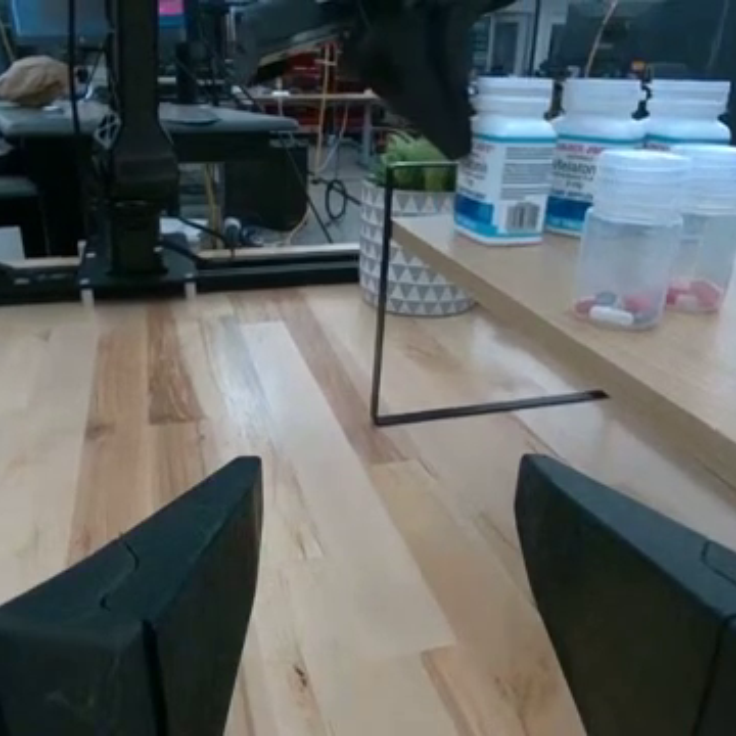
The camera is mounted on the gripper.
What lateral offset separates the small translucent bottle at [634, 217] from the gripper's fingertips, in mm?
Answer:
98 millimeters to the right.
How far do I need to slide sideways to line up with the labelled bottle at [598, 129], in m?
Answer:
0.135 meters to the right.
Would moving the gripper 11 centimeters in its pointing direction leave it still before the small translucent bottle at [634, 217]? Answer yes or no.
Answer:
Yes.
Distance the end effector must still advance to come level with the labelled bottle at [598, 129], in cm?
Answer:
29.1 centimeters.
